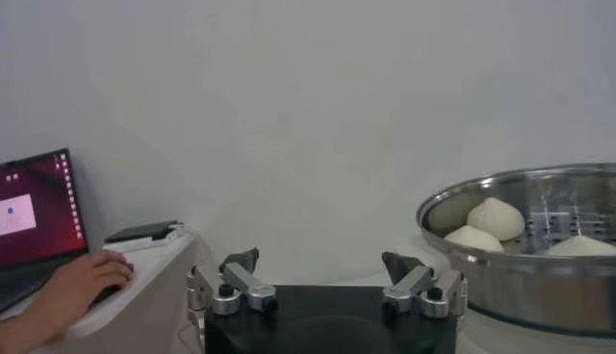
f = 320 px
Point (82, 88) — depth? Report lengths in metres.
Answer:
0.711 metres
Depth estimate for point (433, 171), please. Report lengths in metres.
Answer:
0.678 metres
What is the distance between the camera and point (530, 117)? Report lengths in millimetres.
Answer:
633 millimetres
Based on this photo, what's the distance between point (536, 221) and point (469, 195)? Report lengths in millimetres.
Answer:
102 millimetres
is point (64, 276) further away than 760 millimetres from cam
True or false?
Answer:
false
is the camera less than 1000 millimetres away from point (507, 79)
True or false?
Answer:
true
